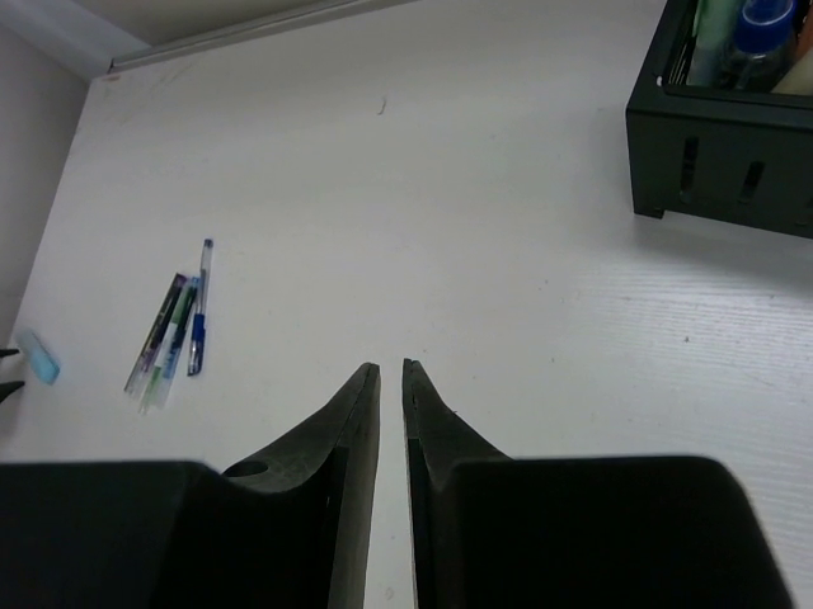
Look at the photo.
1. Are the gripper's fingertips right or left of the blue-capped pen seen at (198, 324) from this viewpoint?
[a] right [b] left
a
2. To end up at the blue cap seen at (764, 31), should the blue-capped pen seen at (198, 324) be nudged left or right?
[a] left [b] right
b
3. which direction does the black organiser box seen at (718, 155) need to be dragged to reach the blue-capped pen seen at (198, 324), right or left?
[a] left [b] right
a
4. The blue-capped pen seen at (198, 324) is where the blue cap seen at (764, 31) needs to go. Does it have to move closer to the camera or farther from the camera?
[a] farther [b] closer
a
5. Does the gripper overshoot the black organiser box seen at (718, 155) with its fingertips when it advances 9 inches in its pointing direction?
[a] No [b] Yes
b
